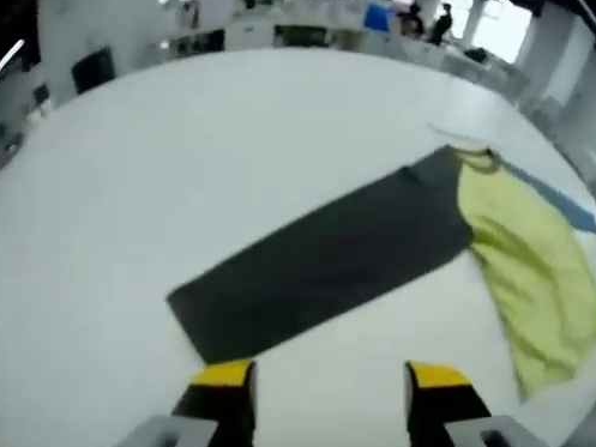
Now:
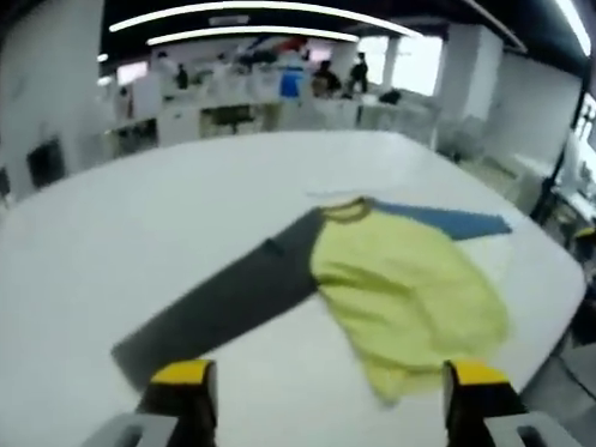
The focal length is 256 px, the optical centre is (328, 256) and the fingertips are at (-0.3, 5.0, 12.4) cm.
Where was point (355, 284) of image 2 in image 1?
[506, 249]
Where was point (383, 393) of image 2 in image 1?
[523, 382]
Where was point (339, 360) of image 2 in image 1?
[488, 336]
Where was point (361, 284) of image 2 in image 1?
[512, 251]
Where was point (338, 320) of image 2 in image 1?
[491, 289]
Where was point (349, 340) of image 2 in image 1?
[499, 315]
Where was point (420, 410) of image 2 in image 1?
[551, 409]
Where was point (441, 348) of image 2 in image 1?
[567, 342]
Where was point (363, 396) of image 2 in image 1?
[507, 382]
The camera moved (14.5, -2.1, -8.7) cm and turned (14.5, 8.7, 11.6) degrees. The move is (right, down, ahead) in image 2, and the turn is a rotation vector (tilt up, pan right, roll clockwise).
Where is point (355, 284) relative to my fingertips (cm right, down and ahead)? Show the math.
Match in image 1: (506, 249)
Lens distortion: too large to triangulate
Estimated depth ≈ 38.2 cm
Right of the camera = (x - centre x) · depth / focal length = (355 - 328) · 38.2 / 256 = 4.0 cm
Down from the camera = (y - centre y) · depth / focal length = (284 - 256) · 38.2 / 256 = 4.2 cm
Offset = (right, down, depth) - fingertips = (4.0, 4.2, 38.2) - (-0.3, 5.0, 12.4) = (4.3, -0.8, 25.8) cm
Between the fingers? no
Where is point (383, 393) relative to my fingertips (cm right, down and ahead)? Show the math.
Match in image 1: (523, 382)
Lens distortion: too large to triangulate
Estimated depth ≈ 26.6 cm
Right of the camera ≈ 6.5 cm
Down from the camera ≈ 16.1 cm
Offset = (right, down, depth) - fingertips = (6.5, 16.1, 26.6) - (-0.3, 5.0, 12.4) = (6.8, 11.1, 14.2) cm
Between the fingers? no
